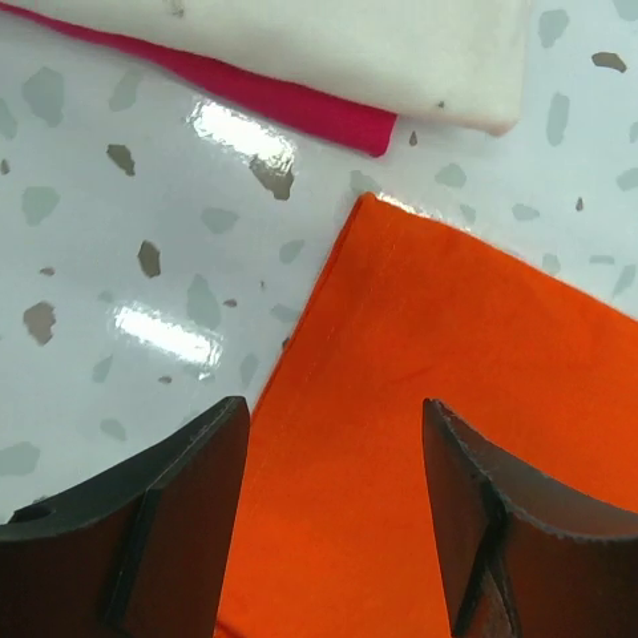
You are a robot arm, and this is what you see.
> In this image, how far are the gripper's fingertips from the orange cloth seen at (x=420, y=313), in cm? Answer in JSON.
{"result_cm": 8}
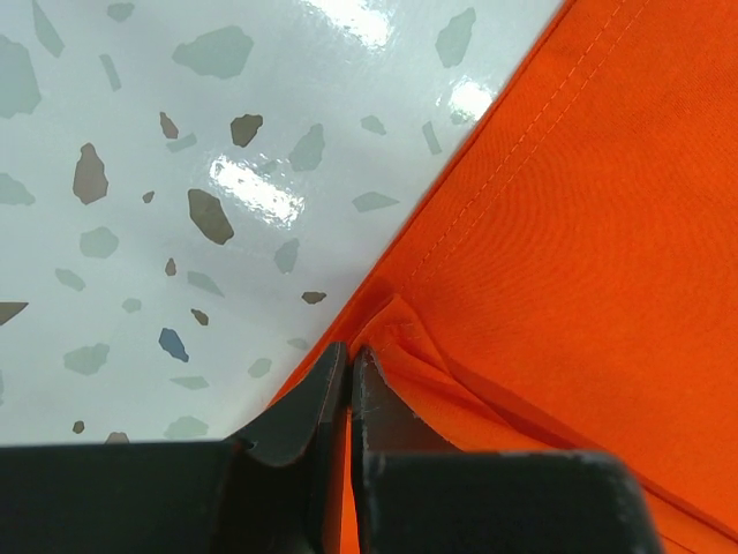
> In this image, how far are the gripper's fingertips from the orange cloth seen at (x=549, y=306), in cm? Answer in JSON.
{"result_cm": 8}
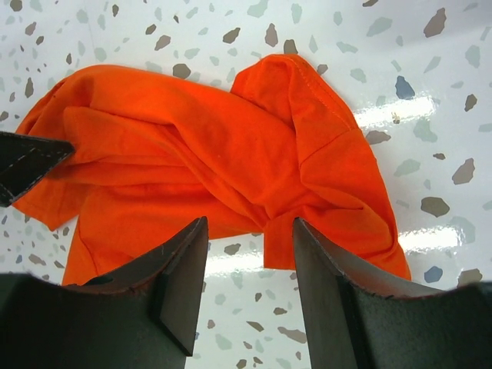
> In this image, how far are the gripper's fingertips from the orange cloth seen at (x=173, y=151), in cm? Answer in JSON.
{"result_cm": 15}
